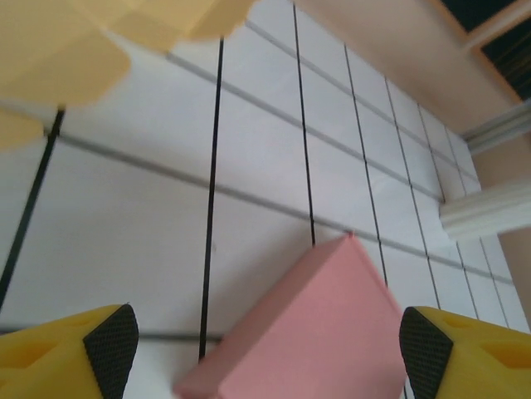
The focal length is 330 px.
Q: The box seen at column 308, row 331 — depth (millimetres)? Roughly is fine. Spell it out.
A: one hundred eighty-eight millimetres
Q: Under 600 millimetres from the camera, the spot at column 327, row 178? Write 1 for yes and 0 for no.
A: 1
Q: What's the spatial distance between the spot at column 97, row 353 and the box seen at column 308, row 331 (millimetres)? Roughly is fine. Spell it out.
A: one hundred thirty-eight millimetres
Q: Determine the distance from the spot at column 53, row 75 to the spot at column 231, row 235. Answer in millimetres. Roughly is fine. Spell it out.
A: one hundred forty-three millimetres
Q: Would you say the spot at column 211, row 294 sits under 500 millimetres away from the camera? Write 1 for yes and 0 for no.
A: 1
